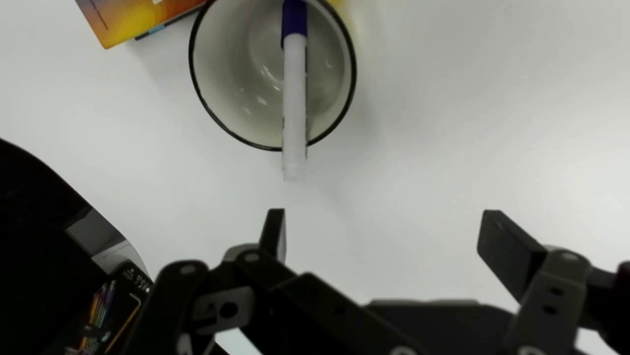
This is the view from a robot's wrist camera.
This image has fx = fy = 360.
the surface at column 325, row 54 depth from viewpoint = 26.4 cm
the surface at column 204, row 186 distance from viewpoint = 36.1 cm
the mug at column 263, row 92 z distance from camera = 28.2 cm
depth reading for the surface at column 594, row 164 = 28.0 cm
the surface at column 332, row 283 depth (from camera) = 39.8 cm
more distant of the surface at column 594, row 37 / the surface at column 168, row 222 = the surface at column 168, row 222
